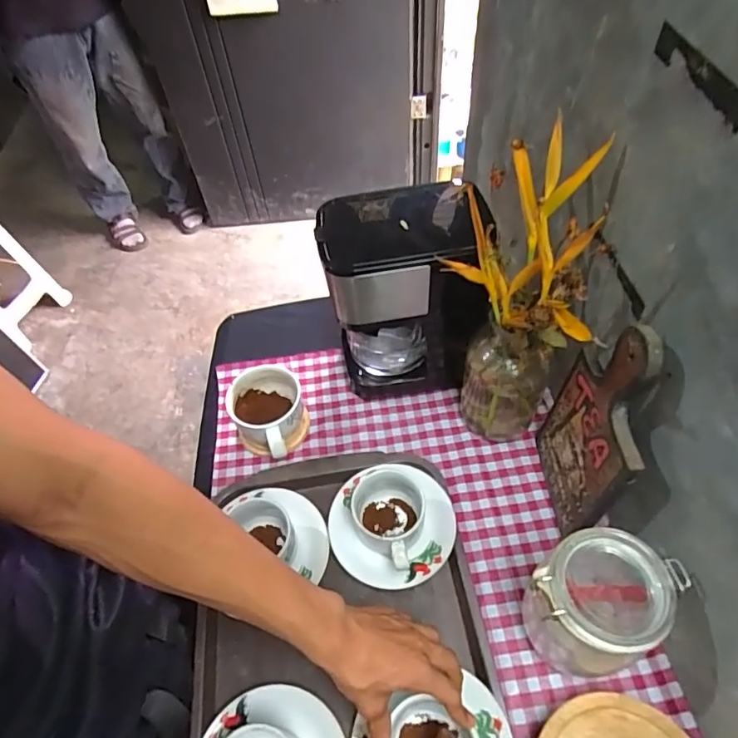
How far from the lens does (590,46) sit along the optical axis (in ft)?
1.64

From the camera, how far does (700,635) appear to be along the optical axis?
0.45 meters

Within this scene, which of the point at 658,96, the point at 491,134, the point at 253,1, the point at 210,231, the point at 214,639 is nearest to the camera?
the point at 658,96

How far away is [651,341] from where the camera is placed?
407mm

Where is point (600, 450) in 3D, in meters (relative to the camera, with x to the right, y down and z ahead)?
(0.223, 0.078, 0.493)

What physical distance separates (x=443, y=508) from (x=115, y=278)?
63.52 inches

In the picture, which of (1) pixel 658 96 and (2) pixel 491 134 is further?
(2) pixel 491 134

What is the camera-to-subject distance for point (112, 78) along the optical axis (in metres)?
1.41

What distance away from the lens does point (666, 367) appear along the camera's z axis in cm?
43.8

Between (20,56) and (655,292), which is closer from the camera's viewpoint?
(655,292)

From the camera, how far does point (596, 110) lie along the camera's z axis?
1.655 ft

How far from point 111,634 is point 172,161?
166.2 cm

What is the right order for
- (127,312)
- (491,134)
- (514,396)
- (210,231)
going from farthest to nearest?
(210,231), (127,312), (491,134), (514,396)

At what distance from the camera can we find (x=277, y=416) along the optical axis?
64.8 centimetres

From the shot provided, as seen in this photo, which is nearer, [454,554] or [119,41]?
[454,554]

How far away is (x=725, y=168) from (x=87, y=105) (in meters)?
1.64

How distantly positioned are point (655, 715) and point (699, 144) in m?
0.49

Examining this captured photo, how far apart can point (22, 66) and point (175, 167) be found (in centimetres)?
48.7

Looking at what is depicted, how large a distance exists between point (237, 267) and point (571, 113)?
4.661 ft

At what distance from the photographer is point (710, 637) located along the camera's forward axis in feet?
1.43

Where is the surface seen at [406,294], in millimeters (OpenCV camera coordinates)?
(42, -83, 568)

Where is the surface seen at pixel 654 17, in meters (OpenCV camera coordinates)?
(0.227, -0.280, 0.407)

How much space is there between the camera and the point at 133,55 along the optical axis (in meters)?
1.38
